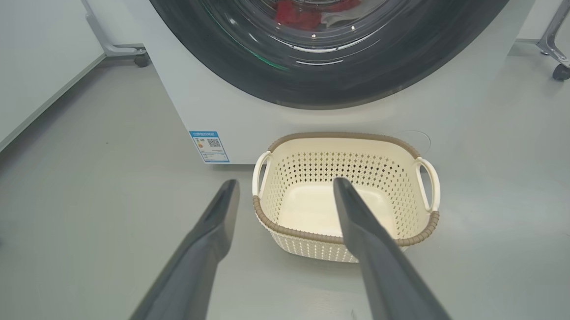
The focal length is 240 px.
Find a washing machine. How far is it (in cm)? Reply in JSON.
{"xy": [293, 51], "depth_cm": 36.2}
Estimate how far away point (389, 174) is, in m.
0.49
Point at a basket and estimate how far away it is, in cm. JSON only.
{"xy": [308, 158], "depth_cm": 51.3}
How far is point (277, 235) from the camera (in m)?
0.35
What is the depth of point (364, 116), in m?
0.45
